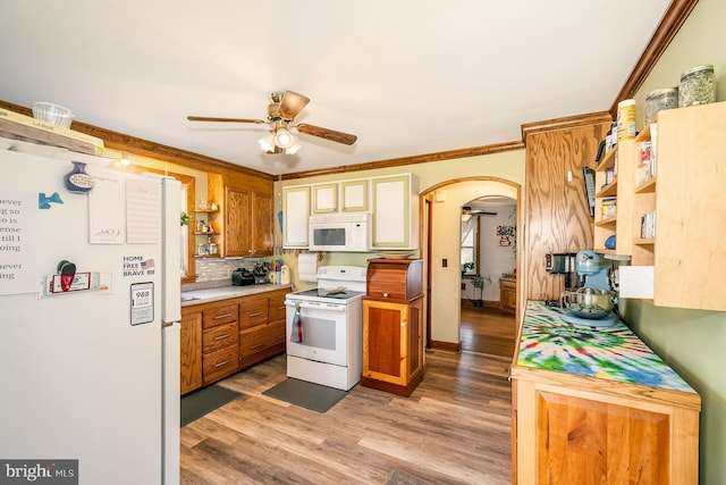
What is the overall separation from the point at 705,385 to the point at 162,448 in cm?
212

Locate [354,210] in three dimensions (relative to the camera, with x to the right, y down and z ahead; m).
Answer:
(-0.10, -0.38, 3.59)

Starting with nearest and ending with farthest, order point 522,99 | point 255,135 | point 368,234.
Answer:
point 522,99 → point 255,135 → point 368,234

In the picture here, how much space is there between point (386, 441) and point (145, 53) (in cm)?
290

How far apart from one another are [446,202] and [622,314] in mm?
2614

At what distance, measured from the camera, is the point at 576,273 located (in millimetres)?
2117

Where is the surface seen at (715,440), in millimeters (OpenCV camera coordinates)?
(1195, 670, 1032)

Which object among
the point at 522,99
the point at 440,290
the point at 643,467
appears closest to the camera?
the point at 643,467

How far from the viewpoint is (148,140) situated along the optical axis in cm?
296

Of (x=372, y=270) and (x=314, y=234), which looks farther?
(x=314, y=234)

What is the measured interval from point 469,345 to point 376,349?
197 centimetres

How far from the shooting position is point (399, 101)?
2188mm

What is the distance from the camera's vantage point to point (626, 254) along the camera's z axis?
1.29 m

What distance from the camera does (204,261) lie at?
369 centimetres

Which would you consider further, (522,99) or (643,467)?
(522,99)

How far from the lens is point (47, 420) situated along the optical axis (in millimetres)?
969

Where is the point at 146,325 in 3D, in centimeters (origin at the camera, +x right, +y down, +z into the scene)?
(-88, 34, 124)

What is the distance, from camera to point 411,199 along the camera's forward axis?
332 cm

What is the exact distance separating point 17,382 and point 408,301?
2.55 metres

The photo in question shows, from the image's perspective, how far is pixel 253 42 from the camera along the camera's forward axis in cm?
153

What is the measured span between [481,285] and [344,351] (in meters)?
5.16

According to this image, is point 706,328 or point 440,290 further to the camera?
point 440,290

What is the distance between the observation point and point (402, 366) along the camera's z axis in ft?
9.66
